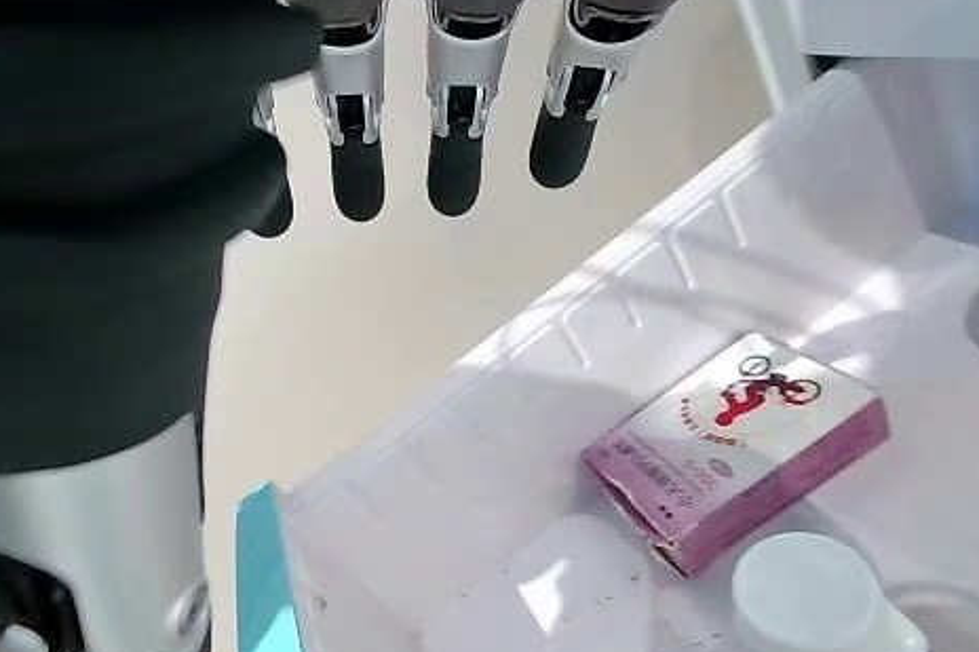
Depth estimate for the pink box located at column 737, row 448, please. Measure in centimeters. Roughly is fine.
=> 28 centimeters
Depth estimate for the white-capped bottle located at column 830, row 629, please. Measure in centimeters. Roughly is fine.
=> 17 centimeters
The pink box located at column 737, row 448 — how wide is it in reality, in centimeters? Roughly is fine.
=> 8 centimeters
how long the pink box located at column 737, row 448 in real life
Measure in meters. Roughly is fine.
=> 0.11 meters
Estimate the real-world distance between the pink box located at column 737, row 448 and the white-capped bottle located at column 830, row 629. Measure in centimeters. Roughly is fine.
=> 12 centimeters
